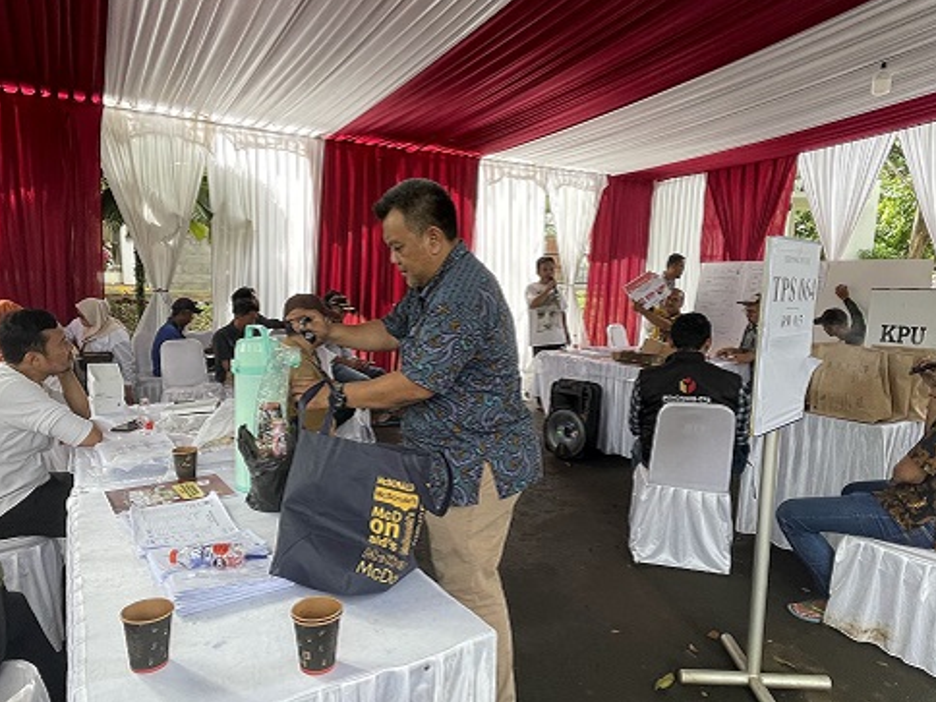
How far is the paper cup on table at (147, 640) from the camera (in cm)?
98.8
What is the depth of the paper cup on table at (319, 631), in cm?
99.3
